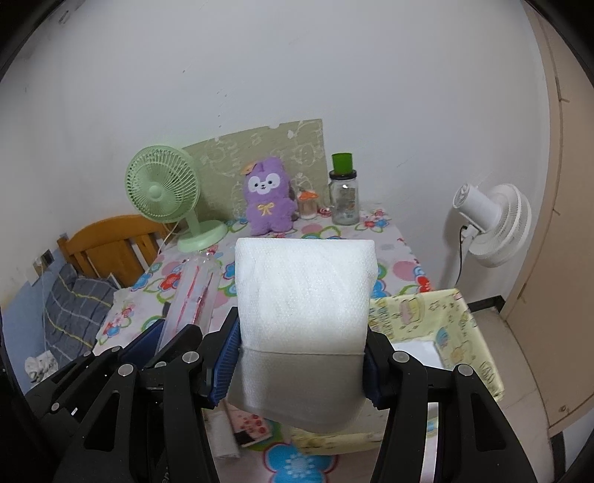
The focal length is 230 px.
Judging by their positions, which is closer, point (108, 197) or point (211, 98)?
point (211, 98)

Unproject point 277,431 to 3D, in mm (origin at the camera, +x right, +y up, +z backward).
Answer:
(-21, -214, -217)

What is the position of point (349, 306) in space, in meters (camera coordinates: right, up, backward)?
(0.023, -0.021, -0.091)

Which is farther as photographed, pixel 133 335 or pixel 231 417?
pixel 133 335

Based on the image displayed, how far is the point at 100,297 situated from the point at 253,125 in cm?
98.3

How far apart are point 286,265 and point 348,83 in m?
0.656

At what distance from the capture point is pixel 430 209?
2.319ft

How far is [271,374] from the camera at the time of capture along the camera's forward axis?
0.294ft

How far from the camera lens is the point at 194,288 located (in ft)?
0.544

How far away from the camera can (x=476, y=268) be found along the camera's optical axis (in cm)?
86.6

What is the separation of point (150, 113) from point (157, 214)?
1.287ft

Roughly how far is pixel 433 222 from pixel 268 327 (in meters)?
0.839

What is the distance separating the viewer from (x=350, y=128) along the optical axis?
586mm

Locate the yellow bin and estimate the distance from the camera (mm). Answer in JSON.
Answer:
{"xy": [438, 316], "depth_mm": 247}

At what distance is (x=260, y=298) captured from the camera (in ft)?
0.325

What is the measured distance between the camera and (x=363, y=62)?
0.462 meters

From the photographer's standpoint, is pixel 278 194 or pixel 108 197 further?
pixel 108 197

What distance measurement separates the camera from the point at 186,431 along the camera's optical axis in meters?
0.041
